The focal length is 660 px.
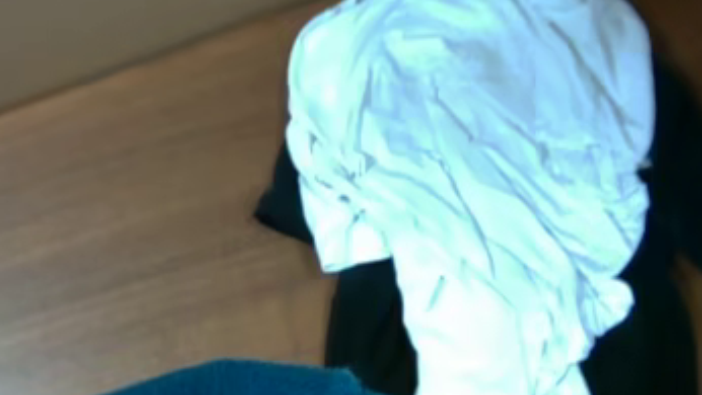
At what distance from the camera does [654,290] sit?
521 mm

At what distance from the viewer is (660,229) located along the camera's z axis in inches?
21.25

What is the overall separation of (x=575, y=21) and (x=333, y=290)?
0.31m

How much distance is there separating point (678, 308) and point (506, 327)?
12.4cm

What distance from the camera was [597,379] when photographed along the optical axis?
0.50 metres

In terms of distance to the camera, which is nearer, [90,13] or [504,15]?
[90,13]

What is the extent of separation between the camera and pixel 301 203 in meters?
0.57

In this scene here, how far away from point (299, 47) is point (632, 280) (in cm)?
35.4

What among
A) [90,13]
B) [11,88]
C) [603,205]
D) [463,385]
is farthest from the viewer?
[11,88]

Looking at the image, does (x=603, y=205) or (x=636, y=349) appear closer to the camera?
(x=636, y=349)

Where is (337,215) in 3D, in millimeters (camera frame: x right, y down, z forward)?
(-13, 15, 556)

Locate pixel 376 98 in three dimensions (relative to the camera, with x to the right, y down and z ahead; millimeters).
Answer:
(21, -90, 603)

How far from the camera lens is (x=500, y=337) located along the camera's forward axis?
0.51 metres

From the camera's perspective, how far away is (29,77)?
62.3 cm

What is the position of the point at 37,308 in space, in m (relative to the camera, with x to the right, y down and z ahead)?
(-0.280, 0.100, 0.559)

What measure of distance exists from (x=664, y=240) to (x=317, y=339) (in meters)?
0.28

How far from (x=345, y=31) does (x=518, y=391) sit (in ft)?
1.17

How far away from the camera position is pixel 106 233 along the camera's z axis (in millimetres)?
585

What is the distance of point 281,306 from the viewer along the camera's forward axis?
54.6cm

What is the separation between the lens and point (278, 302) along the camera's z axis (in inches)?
21.56

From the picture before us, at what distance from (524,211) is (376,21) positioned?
0.23m

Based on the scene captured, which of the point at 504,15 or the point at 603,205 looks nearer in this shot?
the point at 603,205

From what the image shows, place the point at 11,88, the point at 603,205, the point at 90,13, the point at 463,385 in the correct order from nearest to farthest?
the point at 463,385, the point at 603,205, the point at 90,13, the point at 11,88
